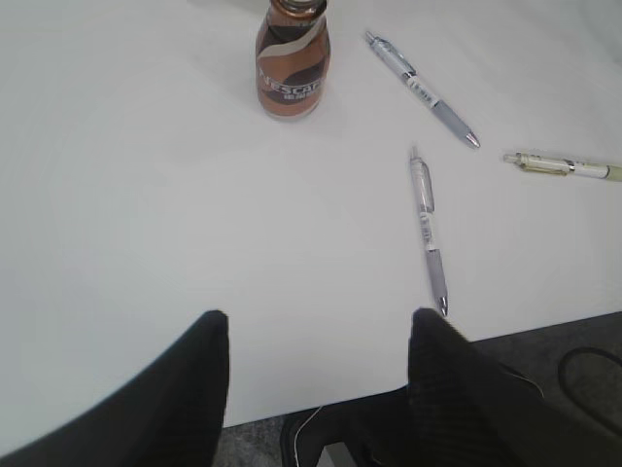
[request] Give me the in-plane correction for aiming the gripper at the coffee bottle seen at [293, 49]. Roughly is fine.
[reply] Just 2 centimetres to the left and 6 centimetres up.
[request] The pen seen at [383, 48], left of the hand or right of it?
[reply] Easy: right.
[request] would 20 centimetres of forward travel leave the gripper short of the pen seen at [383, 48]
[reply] Yep
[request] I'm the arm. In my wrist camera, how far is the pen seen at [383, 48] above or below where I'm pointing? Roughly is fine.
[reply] Should be 6 centimetres up.
